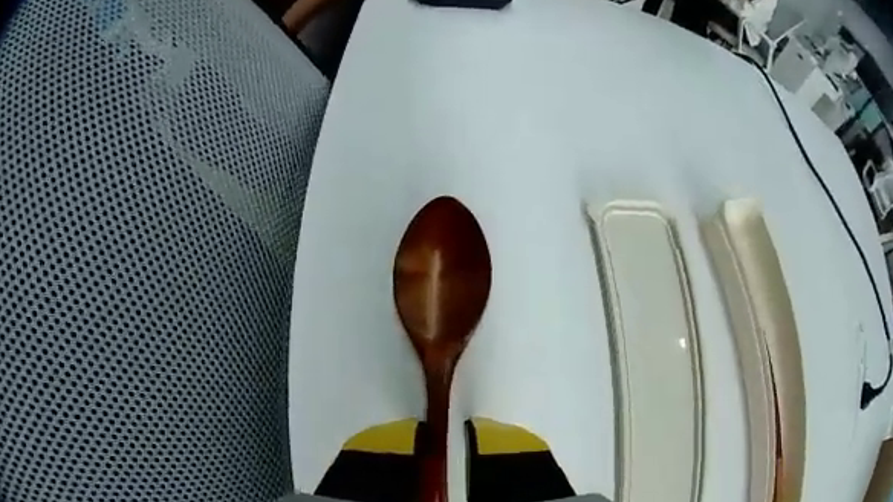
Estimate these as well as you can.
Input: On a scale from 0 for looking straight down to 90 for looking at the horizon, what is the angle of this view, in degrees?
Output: 23
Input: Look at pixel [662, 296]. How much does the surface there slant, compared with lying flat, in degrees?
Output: 0
